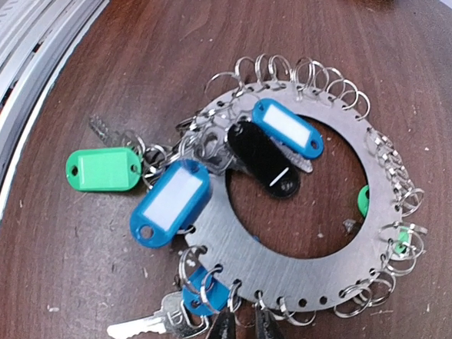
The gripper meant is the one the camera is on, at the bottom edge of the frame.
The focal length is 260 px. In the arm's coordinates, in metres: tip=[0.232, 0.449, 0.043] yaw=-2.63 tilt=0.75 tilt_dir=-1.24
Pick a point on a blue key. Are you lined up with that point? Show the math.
Blue key: pixel (218, 292)
Where the gripper would land if lowered vertically: (236, 311)
Offset right in the image ≈ -0.009 m
Offset up in the image ≈ 0.011 m
Image right, in the arm's axes = (cos(yaw), sin(yaw)) = (cos(-2.63), sin(-2.63)) = (-0.872, -0.490)
Image up, in the arm's axes = (-sin(yaw), cos(yaw)) = (0.490, -0.872)
Move = offset right · image right + offset up · image up = -0.009 · (-0.872, -0.490) + 0.011 · (0.490, -0.872) = (0.013, -0.005) m
Target = tip + move = (0.232, 0.449) + (0.013, -0.005) = (0.245, 0.444) m
Distance to move = √(0.013² + (-0.005)²) = 0.014 m
Lined up (within 0.02 m)? 0.014 < 0.02, so yes
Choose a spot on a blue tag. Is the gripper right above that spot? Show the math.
Blue tag: pixel (179, 196)
Where the gripper would land if lowered vertically: (236, 311)
Offset right in the image ≈ -0.027 m
Offset up in the image ≈ 0.054 m
Image right, in the arm's axes = (cos(yaw), sin(yaw)) = (cos(-2.63), sin(-2.63)) = (-0.872, -0.490)
Image up, in the arm's axes = (-sin(yaw), cos(yaw)) = (0.490, -0.872)
Move = offset right · image right + offset up · image up = -0.027 · (-0.872, -0.490) + 0.054 · (0.490, -0.872) = (0.050, -0.034) m
Target = tip + move = (0.232, 0.449) + (0.050, -0.034) = (0.282, 0.415) m
Distance to move = √(0.050² + (-0.034)²) = 0.060 m
Lined up (within 0.02 m)? 0.060 ≥ 0.02, so no
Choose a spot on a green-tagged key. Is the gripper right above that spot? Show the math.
Green-tagged key: pixel (112, 168)
Where the gripper would land if lowered vertically: (236, 311)
Offset right in the image ≈ -0.064 m
Offset up in the image ≈ 0.069 m
Image right, in the arm's axes = (cos(yaw), sin(yaw)) = (cos(-2.63), sin(-2.63)) = (-0.872, -0.490)
Image up, in the arm's axes = (-sin(yaw), cos(yaw)) = (0.490, -0.872)
Move = offset right · image right + offset up · image up = -0.064 · (-0.872, -0.490) + 0.069 · (0.490, -0.872) = (0.090, -0.029) m
Target = tip + move = (0.232, 0.449) + (0.090, -0.029) = (0.322, 0.420) m
Distance to move = √(0.090² + (-0.029)²) = 0.095 m
Lined up (within 0.02 m)? 0.095 ≥ 0.02, so no
